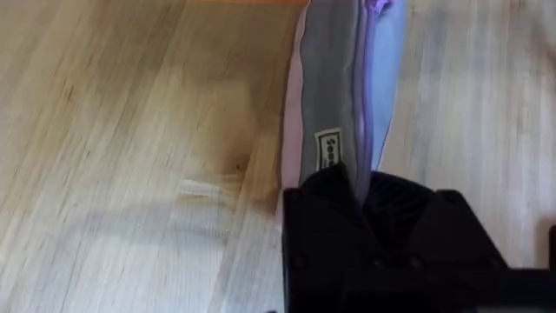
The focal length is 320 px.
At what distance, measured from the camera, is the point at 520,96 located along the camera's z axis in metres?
0.327

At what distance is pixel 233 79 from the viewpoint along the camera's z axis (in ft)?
0.902

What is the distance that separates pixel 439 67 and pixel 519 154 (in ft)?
0.379

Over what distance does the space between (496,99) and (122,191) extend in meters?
0.359

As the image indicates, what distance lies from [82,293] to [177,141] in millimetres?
126

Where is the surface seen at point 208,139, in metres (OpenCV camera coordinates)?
(-0.055, -0.017, 0.259)

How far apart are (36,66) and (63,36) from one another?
0.033m

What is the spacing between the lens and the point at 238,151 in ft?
0.858

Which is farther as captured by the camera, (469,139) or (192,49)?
(469,139)

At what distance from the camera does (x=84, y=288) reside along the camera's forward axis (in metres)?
0.220

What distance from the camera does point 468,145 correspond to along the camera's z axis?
11.93 inches

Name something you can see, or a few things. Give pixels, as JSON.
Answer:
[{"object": "small sewn label", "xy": [327, 151]}, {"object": "pouch", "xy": [334, 78]}]

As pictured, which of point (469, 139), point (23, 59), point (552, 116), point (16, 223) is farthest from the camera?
point (552, 116)

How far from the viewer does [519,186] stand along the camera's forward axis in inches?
11.96

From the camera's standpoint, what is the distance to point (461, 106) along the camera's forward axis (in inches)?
12.27

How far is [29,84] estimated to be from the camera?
244 millimetres

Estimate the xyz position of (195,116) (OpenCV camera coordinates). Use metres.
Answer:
(-0.066, -0.035, 0.261)
